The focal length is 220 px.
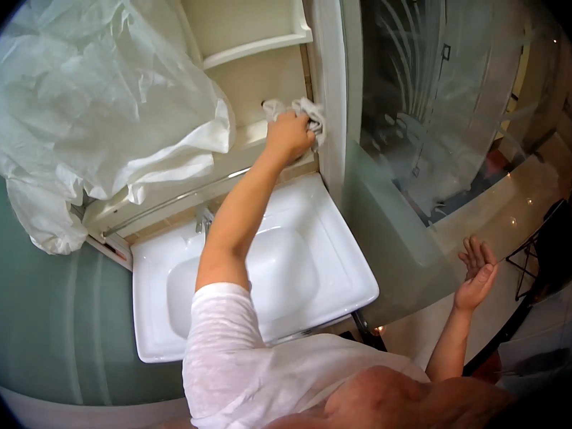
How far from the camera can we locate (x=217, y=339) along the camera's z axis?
200 mm

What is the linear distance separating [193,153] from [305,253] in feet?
1.505

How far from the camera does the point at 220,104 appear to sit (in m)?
0.374

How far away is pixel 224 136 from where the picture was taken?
1.513 feet

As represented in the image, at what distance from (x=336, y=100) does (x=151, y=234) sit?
2.499 feet

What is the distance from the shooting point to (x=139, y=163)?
16.46 inches

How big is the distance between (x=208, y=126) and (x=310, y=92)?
0.283 meters

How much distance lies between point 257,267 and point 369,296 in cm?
41.7

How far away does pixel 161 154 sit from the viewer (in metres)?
0.418

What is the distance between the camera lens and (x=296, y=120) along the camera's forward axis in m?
0.421

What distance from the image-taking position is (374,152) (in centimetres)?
48.7

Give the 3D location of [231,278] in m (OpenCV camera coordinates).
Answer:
(-0.076, 0.090, 0.289)

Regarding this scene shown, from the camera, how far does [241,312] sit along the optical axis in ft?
0.819

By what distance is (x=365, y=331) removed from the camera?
115.8 centimetres

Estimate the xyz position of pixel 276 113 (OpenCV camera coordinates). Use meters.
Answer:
(-0.021, -0.225, 0.451)

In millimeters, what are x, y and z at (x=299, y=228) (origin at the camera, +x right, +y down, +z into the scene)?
(45, 49, 751)
